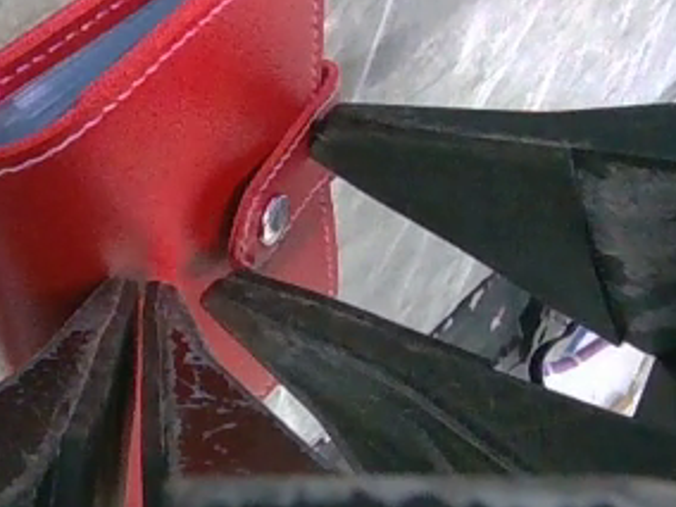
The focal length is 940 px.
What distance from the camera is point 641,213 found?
0.503ft

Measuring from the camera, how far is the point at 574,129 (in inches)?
5.98

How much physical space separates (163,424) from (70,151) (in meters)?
0.043

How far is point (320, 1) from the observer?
0.154m

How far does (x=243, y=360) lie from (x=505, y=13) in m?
0.132

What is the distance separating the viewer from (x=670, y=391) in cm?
17.8

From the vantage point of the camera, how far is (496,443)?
126mm

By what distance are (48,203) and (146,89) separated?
0.020m

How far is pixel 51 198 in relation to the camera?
11.8cm

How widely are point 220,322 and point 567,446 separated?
62mm

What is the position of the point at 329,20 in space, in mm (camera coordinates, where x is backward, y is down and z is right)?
(-189, -47, -2)

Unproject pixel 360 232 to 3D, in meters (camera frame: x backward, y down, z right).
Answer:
(-0.250, -0.006, 0.005)

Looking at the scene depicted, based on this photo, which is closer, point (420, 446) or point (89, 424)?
point (89, 424)

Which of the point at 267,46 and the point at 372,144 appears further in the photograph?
the point at 372,144

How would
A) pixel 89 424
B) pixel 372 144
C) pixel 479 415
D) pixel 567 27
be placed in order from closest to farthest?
pixel 89 424
pixel 479 415
pixel 372 144
pixel 567 27

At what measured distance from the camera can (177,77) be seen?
0.420 ft

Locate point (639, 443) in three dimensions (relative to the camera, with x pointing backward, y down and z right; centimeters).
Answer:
(-12.0, 2.2, 3.5)

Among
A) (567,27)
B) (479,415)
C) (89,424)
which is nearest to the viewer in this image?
(89,424)

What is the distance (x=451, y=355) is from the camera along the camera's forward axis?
0.446ft

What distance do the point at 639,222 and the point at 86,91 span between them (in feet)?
0.292

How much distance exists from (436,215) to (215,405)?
9.1 centimetres

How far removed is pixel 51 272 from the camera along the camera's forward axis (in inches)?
4.99

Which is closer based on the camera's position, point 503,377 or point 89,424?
point 89,424
